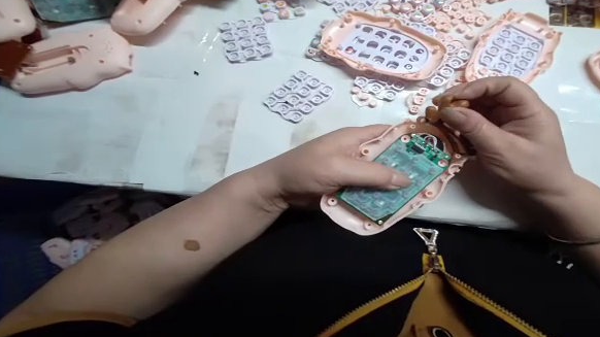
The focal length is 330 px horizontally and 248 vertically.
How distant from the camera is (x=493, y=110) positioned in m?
0.224

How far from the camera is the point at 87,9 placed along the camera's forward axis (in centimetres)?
33.0

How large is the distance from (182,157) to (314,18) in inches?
8.46

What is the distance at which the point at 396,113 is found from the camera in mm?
282

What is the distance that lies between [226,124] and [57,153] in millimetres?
162

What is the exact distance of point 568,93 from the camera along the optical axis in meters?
0.256

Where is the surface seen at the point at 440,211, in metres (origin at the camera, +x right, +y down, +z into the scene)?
(0.122, 0.049, 0.280)

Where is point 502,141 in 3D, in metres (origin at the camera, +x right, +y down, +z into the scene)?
(0.133, -0.023, 0.197)

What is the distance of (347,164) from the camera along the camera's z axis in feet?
0.704

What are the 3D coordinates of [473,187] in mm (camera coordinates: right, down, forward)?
(147, 22, 265)

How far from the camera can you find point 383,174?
8.59 inches

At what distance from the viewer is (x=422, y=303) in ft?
0.658

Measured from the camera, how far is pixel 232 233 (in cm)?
26.1

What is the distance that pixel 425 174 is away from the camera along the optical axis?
230mm

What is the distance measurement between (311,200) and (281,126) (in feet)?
0.312
